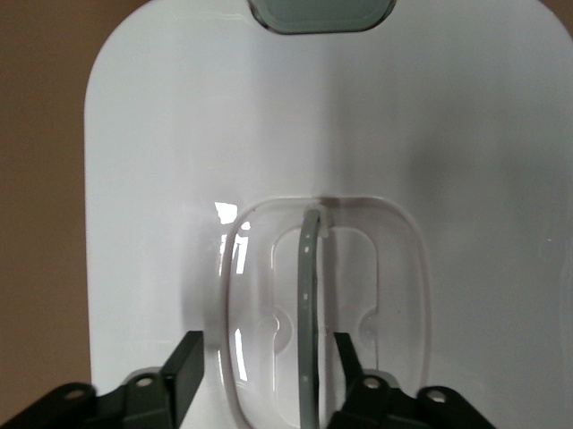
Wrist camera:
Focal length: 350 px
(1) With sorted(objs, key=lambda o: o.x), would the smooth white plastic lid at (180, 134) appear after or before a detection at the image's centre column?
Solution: before
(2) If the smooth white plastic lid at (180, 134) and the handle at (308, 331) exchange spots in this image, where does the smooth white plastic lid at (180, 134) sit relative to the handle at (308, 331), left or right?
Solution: right
